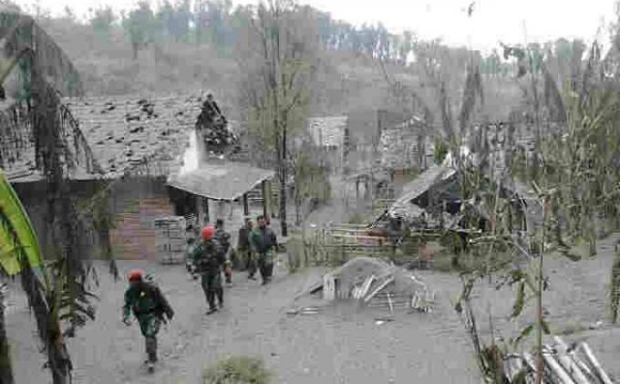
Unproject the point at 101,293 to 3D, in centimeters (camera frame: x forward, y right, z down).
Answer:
(1165, -431, 210)

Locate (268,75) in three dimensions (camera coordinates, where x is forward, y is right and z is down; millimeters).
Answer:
(18359, -1354, -3808)

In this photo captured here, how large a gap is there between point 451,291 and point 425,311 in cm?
174

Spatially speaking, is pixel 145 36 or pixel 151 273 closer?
pixel 151 273

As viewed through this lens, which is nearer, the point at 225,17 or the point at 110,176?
the point at 110,176

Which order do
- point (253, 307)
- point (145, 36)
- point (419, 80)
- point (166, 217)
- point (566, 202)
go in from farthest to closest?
1. point (145, 36)
2. point (166, 217)
3. point (419, 80)
4. point (253, 307)
5. point (566, 202)

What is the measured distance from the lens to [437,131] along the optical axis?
6852 millimetres

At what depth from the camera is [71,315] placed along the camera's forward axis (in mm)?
4719

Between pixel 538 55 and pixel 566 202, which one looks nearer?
pixel 538 55

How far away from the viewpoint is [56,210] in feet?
16.3

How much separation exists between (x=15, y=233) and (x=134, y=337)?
5.71m

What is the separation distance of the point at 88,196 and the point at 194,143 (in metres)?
3.73

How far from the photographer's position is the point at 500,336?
7.79m

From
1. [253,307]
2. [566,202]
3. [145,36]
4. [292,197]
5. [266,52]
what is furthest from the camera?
[145,36]

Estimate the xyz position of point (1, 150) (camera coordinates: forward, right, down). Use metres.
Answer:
(5.19, -2.85, -0.38)

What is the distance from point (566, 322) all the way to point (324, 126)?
34.5m

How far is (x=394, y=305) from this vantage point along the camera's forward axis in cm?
979

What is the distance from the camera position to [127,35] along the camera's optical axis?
257ft

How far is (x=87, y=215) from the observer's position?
7.13 m

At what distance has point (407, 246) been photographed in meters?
13.8

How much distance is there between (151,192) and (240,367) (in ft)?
32.3

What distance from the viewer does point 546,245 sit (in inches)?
174

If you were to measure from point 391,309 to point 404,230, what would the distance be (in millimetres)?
4539
